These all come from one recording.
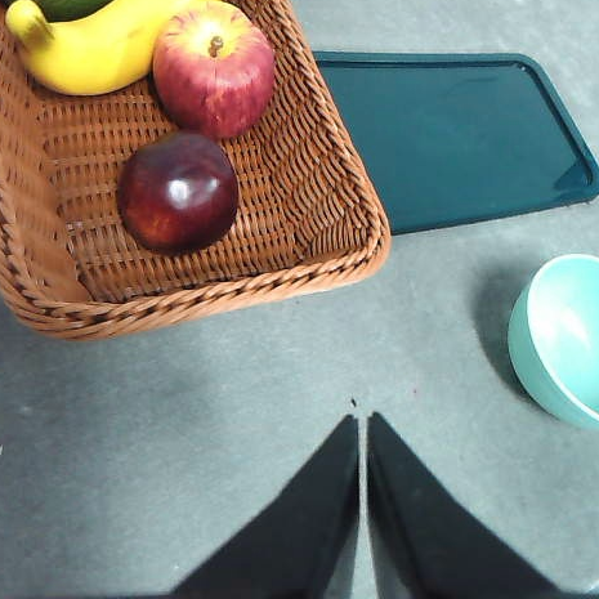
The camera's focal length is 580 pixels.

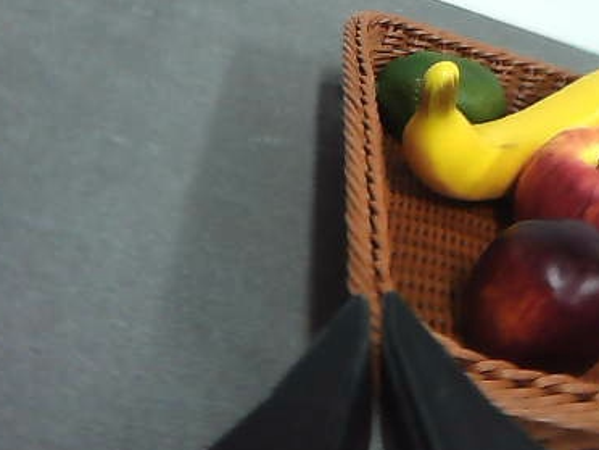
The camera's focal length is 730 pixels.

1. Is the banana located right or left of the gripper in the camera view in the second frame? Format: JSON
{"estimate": "right"}
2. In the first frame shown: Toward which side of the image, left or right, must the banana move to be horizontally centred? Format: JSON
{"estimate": "right"}
